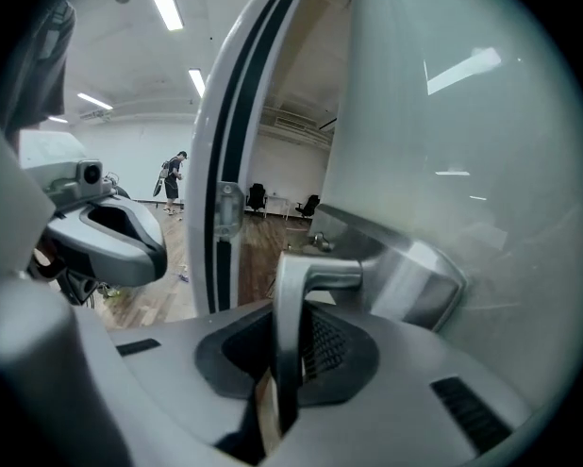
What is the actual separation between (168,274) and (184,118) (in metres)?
4.774

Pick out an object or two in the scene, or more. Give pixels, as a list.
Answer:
- lever handle (310, 272)

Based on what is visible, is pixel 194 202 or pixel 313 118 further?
pixel 313 118

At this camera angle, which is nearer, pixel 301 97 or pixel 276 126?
pixel 301 97

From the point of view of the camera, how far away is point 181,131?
3.133 m

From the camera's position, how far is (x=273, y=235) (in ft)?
10.642

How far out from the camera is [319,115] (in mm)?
3373

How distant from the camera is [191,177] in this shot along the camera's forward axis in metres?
0.142

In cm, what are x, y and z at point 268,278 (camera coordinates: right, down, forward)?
(-29.4, 58.0, 176.2)

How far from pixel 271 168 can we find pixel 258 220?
6.224 ft

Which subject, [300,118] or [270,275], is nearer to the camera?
[270,275]

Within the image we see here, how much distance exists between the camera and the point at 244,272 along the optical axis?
179.1 centimetres

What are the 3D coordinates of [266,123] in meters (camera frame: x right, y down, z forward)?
(-0.750, -3.363, 3.628)

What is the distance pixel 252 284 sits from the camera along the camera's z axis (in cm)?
159.9

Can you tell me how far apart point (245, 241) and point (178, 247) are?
3.954 feet

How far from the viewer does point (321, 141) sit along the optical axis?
13.693 feet

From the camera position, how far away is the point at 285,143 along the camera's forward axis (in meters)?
4.441

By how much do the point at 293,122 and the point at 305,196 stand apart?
2.600 meters
